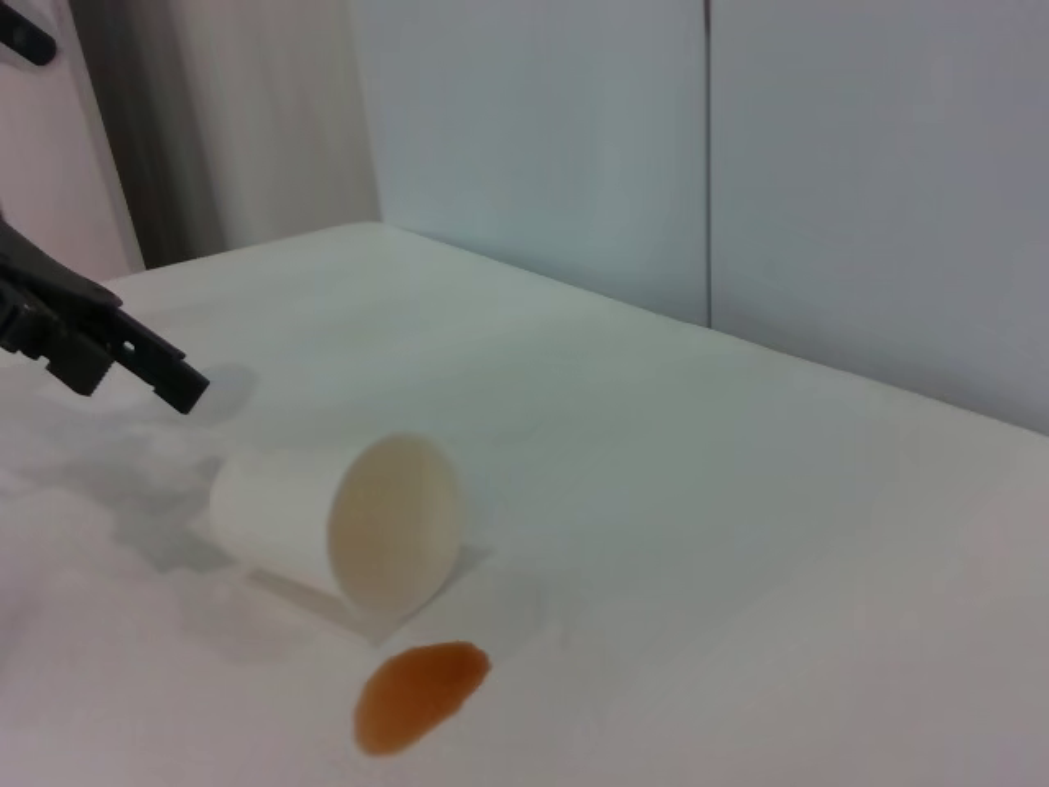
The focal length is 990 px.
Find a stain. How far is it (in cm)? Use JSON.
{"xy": [423, 684], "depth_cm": 35.3}
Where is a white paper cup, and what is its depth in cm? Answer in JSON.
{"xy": [289, 528], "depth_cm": 36.3}
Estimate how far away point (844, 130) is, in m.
0.51
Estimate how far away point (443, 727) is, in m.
0.33
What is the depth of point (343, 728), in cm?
33.6
